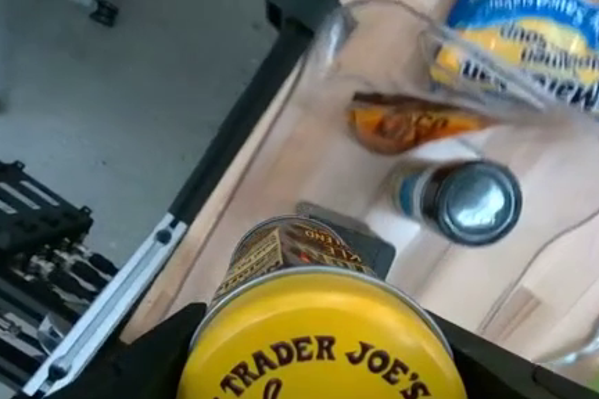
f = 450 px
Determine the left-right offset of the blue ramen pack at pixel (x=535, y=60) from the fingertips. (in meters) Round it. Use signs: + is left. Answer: -0.15
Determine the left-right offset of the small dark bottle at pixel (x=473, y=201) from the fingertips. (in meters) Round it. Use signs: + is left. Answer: -0.09
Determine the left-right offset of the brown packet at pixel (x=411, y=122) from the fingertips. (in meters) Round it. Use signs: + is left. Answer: -0.07
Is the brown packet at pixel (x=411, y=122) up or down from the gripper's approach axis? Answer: up
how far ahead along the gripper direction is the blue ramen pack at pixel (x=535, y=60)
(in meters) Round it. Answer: 0.20
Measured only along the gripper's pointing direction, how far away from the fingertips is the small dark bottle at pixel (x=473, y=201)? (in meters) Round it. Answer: 0.12
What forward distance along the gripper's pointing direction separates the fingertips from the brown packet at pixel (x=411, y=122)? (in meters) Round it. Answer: 0.17
